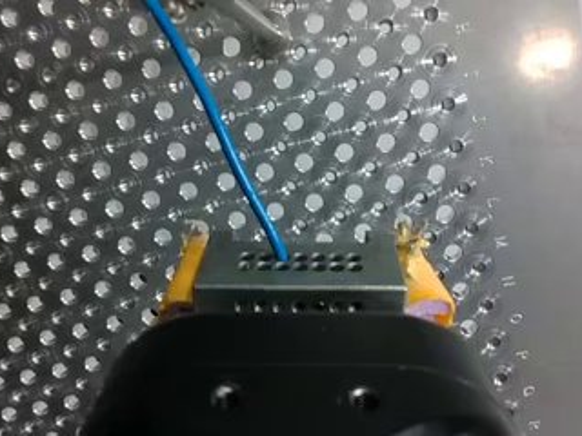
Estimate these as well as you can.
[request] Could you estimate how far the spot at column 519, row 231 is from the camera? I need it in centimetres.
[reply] 26.1 cm from the camera.
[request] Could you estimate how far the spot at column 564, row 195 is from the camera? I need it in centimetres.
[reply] 25.5 cm from the camera.
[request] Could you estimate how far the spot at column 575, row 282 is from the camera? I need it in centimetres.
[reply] 26.3 cm from the camera.
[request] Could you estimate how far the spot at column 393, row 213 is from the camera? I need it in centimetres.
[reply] 26.6 cm from the camera.
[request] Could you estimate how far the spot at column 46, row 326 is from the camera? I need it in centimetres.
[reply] 30.1 cm from the camera.
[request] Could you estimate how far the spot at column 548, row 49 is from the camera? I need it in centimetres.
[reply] 24.3 cm from the camera.
